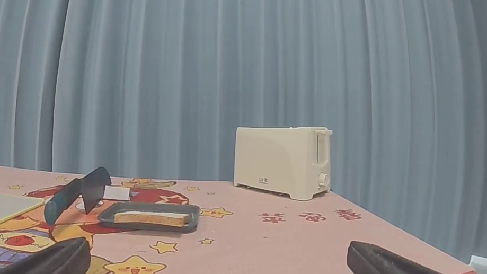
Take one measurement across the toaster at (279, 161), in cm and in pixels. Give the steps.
Actual size ≈ 23.1 cm
Edges: (235, 160), (329, 164)
Size in the image = √((329 − 235)² + (164 − 160)²) = 94 px
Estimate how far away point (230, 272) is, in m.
0.268
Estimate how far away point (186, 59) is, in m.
1.287
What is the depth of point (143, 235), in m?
0.358
